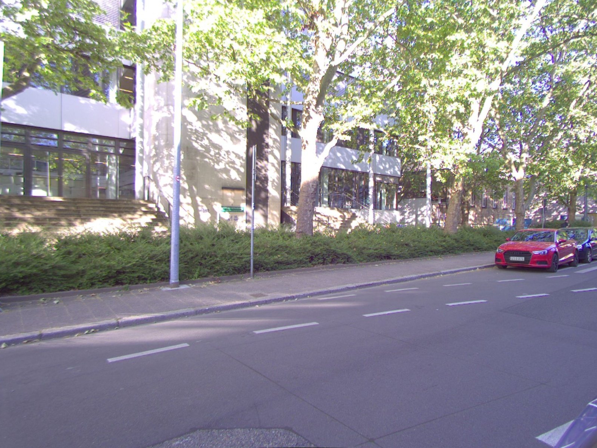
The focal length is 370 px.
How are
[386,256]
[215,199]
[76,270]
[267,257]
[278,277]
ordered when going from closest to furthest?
1. [76,270]
2. [278,277]
3. [267,257]
4. [386,256]
5. [215,199]

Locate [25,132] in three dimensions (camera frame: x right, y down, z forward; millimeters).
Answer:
(-12458, -4005, 17001)

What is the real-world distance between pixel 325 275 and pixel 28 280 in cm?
642

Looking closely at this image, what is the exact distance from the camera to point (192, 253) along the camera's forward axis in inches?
359

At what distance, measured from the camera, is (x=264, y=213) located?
19307 mm

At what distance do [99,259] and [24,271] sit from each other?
131cm

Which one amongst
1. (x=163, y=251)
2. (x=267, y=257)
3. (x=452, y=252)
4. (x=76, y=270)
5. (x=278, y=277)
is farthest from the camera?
(x=452, y=252)

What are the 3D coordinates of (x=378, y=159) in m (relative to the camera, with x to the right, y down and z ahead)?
(7.10, -5.47, 32.53)

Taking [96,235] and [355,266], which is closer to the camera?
[96,235]

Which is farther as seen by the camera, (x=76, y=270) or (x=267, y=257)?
(x=267, y=257)

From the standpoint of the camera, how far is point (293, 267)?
10.3 meters

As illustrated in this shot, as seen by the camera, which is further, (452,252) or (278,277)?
(452,252)

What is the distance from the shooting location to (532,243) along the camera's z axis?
40.2 feet

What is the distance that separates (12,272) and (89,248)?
58.8 inches

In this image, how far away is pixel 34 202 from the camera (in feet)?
44.5

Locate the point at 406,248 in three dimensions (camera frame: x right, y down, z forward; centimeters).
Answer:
(408, 89, 1394)

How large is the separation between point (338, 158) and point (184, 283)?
22.8 meters

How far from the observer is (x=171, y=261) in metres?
8.05

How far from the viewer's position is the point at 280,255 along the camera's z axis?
1019 cm

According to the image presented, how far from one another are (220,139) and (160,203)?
402 centimetres

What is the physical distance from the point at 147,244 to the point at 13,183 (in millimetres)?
12544

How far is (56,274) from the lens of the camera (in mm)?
7087

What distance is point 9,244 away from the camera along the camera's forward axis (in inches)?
271
